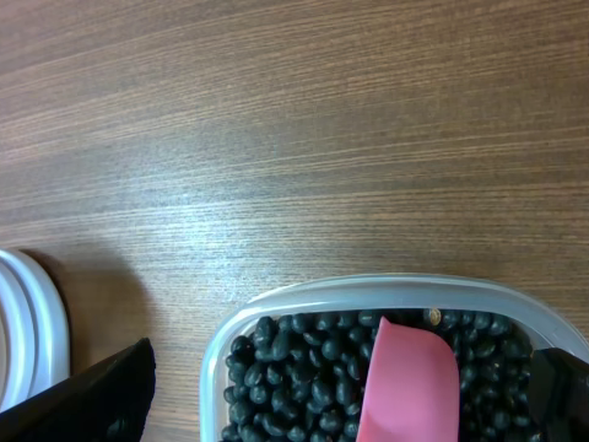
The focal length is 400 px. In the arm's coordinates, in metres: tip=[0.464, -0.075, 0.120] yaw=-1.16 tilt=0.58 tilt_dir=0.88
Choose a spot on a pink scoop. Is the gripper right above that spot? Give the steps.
Pink scoop: pixel (408, 381)
Spot straight below the gripper: (403, 316)
Error right in the image: about 0.005 m
Error up in the image: about -0.022 m
Image right, in the arm's axes = (cos(yaw), sin(yaw)) = (cos(-1.16), sin(-1.16)) = (0.399, -0.917)
Image up, in the arm's axes = (-sin(yaw), cos(yaw)) = (0.917, 0.399)
Move = error right * image right + error up * image up = 0.005 * (0.399, -0.917) + (-0.022) * (0.917, 0.399) = (-0.018, -0.013) m
Target = tip + move = (0.464, -0.075) + (-0.018, -0.013) = (0.446, -0.088) m
Length of the move = sqrt((-0.018)^2 + (-0.013)^2) = 0.022 m
Lined up (within 0.02 m)? 0.022 >= 0.02, so no
